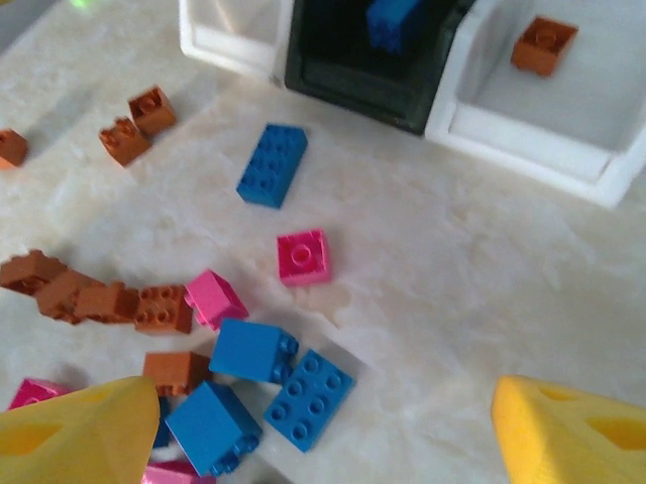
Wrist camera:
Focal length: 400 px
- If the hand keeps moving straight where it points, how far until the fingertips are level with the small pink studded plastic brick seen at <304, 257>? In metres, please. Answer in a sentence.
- The forward distance from the fingertips along the gripper's pointing direction to the small pink studded plastic brick seen at <304, 257> is 0.166 metres.
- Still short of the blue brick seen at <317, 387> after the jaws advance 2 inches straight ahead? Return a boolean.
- true
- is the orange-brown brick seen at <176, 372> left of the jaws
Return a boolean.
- true
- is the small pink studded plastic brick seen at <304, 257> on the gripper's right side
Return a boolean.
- false
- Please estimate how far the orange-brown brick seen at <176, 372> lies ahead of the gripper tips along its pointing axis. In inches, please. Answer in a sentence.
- The forward offset of the orange-brown brick seen at <176, 372> from the gripper's fingertips along the approach axis is 4.4 inches.
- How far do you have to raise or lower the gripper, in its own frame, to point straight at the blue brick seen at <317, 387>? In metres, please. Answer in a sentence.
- The TCP, moving up or down in the end effector's frame to center on the blue brick seen at <317, 387>, needs to go 0.099 metres down.
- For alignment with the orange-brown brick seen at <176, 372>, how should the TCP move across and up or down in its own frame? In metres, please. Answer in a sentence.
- The sideways and vertical offset from the gripper's axis to the orange-brown brick seen at <176, 372> is 0.088 metres left and 0.098 metres down.
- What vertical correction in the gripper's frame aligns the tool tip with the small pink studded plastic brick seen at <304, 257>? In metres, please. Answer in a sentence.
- In the gripper's own frame, the vertical correction needed to align with the small pink studded plastic brick seen at <304, 257> is 0.049 metres down.
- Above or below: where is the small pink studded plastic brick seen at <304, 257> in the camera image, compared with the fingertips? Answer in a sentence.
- The small pink studded plastic brick seen at <304, 257> appears above the fingertips in the camera image.
